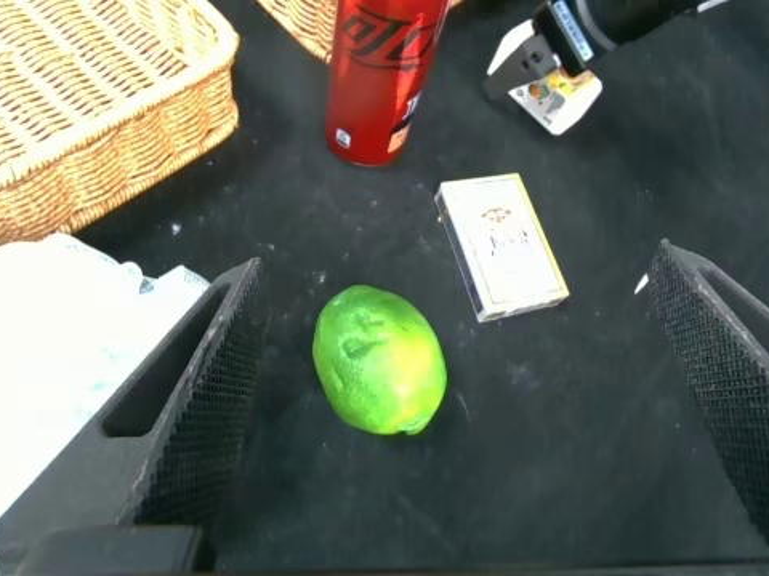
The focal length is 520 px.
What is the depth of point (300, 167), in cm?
34.7
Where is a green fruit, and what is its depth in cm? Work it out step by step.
Location: (380, 362)
Edges: (379, 290), (379, 432)
Size in pixels = 432 - 290 = 142 px
Real size ~ 7.2 cm
Distance from the camera = focal length * real size / size in pixels = 520 * 7.2 / 142 = 26.4 cm
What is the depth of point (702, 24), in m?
0.541
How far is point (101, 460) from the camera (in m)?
0.069
